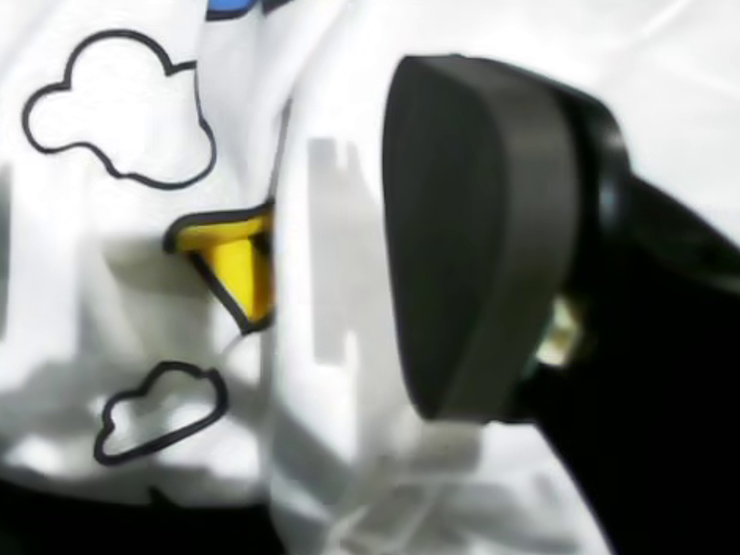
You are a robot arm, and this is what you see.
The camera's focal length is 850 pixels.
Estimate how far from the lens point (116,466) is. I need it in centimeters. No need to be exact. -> 21 centimeters
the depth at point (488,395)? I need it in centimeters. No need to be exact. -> 9 centimeters
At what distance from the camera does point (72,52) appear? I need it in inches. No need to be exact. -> 9 inches
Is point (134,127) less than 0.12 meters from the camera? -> no
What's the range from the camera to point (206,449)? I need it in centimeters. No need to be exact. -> 20 centimeters
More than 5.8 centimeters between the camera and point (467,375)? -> yes
